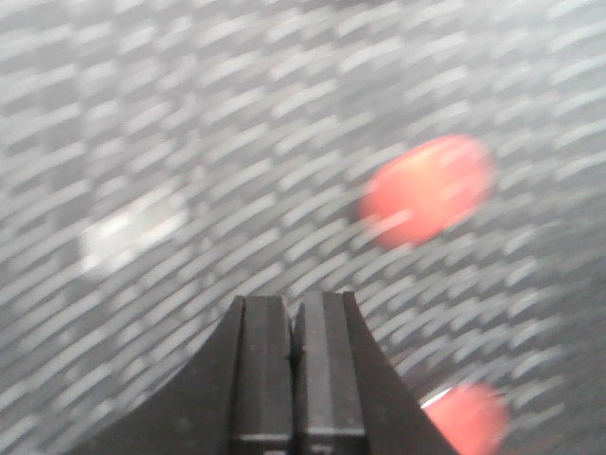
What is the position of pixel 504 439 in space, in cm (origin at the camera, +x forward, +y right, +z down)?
(24.6, 11.0, 12.3)

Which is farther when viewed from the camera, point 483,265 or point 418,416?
point 483,265

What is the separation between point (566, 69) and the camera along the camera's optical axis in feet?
0.75

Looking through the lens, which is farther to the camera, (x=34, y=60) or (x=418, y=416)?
(x=34, y=60)

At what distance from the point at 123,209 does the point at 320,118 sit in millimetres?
97

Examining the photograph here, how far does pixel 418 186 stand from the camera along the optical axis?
199 millimetres

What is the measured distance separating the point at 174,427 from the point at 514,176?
0.706 ft

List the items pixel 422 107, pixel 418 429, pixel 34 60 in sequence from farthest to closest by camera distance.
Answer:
pixel 422 107 > pixel 34 60 > pixel 418 429

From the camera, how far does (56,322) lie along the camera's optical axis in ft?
0.67

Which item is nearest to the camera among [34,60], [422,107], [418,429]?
[418,429]

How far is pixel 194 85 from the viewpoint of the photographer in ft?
0.67

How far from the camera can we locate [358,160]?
0.719 feet

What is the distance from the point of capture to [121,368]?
0.21 meters

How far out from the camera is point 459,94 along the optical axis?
0.22 m

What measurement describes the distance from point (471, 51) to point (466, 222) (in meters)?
0.08

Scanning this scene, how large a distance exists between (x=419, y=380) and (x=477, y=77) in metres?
0.15

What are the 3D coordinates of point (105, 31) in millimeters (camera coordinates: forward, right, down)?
(199, -80, -74)

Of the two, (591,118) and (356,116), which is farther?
(591,118)

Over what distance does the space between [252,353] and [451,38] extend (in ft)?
0.60

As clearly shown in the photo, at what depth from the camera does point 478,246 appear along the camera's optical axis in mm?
235

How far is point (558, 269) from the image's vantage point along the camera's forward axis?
243mm

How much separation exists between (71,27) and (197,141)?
69mm

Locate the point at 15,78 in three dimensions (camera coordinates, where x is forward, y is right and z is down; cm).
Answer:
(19.6, -11.6, -5.3)
